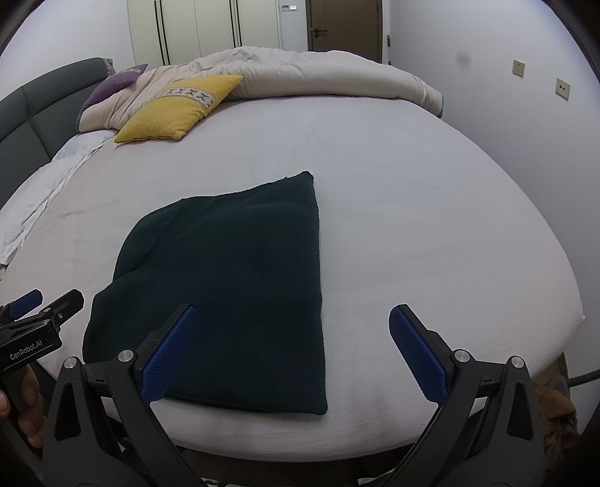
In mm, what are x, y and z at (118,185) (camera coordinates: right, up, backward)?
(-424, 136, -422)

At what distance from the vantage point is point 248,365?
0.150m

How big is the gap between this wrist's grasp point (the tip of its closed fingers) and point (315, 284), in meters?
0.070

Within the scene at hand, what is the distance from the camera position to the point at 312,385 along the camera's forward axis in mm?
142

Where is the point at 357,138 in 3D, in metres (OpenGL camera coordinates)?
(0.141, 0.234, -0.466)

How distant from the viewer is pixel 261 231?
229 millimetres

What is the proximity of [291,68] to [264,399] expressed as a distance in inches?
36.96

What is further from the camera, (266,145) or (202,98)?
(202,98)

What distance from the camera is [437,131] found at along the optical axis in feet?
1.603

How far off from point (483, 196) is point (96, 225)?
0.745m

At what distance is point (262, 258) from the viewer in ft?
0.692

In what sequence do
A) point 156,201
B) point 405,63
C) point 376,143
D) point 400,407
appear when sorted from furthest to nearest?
point 405,63
point 376,143
point 156,201
point 400,407

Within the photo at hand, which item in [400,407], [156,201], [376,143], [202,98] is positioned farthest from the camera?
[202,98]

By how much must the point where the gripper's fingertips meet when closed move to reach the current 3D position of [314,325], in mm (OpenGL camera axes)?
(14, -29, -46)

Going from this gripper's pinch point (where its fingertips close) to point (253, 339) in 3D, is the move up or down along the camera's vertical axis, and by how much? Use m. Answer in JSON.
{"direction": "down", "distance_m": 0.038}

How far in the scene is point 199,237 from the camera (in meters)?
0.234

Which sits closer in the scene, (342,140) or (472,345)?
(472,345)

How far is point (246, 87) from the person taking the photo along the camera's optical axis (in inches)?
29.24

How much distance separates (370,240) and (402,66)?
102.07 inches

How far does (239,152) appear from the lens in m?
0.453

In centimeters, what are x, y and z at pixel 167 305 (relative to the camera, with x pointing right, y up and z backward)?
(-11.6, -5.7, -18.1)

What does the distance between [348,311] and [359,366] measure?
0.176 ft

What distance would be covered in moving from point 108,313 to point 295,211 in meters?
0.228

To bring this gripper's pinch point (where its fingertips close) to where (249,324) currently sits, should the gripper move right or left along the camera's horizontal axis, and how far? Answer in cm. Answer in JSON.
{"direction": "left", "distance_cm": 3.7}

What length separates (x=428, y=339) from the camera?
0.077 meters

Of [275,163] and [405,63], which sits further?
[405,63]

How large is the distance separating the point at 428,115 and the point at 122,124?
1324 millimetres
